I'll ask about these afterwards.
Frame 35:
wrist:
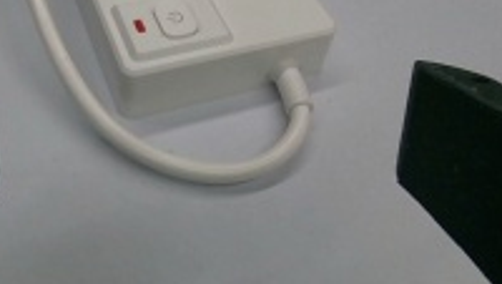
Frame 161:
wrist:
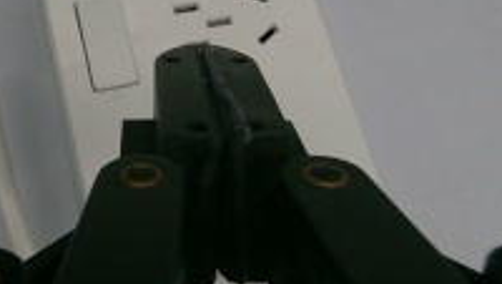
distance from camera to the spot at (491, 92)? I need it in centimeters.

approximately 21.6 centimeters

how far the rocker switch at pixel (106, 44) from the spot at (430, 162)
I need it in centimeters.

approximately 11.9 centimeters

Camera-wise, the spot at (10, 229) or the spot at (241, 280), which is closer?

the spot at (241, 280)

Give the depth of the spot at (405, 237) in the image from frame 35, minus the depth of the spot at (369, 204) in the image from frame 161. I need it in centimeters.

12.2 centimeters

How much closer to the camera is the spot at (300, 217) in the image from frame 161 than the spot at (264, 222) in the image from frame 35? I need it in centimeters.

11.5 centimeters

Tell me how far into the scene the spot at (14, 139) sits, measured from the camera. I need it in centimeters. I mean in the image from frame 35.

approximately 18.3 centimeters

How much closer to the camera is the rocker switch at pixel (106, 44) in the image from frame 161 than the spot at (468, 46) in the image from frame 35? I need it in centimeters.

10.1 centimeters

